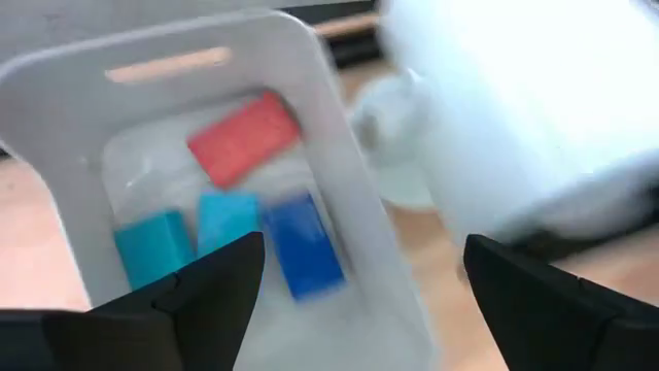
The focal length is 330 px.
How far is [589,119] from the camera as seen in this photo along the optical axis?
0.114 m

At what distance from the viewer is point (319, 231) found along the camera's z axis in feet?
0.699

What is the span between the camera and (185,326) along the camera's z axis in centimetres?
6.3

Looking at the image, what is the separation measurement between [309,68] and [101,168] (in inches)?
5.30

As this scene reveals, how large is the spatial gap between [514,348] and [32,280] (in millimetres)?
237

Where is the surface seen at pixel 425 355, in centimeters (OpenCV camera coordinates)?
(4.5, 8.0, 15.9)

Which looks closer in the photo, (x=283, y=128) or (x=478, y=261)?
(x=478, y=261)

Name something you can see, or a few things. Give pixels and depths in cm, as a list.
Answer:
- light-blue block (227, 218): 19.7 cm
- teal block (154, 247): 18.1 cm
- red block (244, 139): 20.3 cm
- bin (62, 113): 15.5 cm
- blue block (302, 247): 20.9 cm

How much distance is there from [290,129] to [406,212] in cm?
10.5

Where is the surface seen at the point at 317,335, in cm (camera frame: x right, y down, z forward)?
(-1.0, 9.6, 21.8)

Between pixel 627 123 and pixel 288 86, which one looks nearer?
pixel 627 123

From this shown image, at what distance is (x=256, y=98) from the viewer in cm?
21.7

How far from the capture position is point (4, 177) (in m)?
0.186

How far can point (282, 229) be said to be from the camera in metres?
0.209

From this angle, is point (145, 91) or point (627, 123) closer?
point (627, 123)

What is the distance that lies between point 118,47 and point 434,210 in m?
0.218

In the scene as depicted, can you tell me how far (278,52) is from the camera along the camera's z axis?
0.176 meters

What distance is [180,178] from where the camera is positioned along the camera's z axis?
206 millimetres
